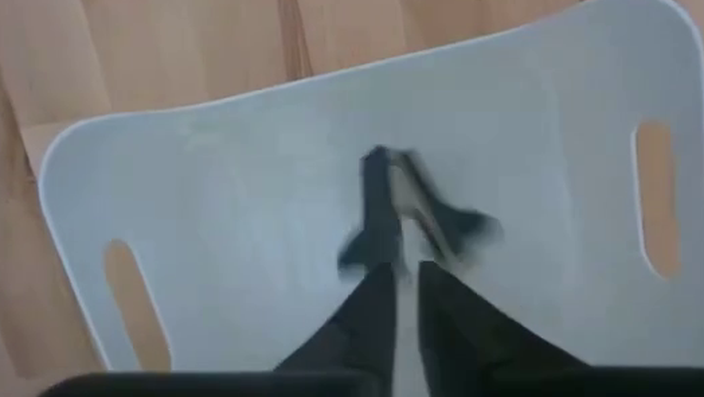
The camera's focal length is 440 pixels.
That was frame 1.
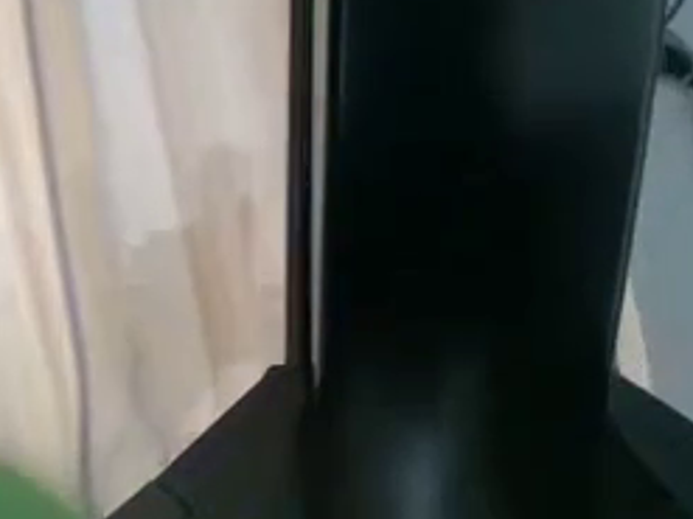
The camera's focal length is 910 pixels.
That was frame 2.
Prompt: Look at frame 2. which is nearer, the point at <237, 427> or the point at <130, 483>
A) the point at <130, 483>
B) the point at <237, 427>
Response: B)

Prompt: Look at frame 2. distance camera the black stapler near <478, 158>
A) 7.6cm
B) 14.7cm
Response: A)

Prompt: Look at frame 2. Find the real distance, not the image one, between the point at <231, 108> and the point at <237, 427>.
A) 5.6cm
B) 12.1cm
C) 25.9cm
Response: C)

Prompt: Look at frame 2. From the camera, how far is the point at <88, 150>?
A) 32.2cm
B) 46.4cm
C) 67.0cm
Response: A)

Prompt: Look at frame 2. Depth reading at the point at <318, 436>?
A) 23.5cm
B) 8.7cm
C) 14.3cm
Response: B)

